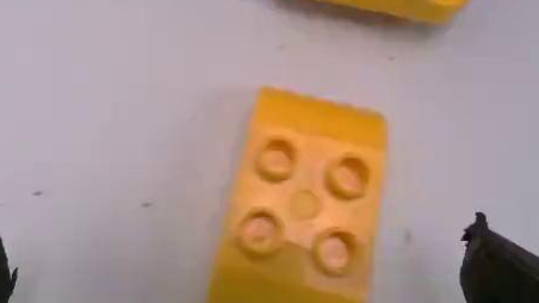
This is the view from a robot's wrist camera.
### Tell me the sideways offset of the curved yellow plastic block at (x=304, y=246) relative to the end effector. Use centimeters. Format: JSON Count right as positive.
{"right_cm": 1.4}

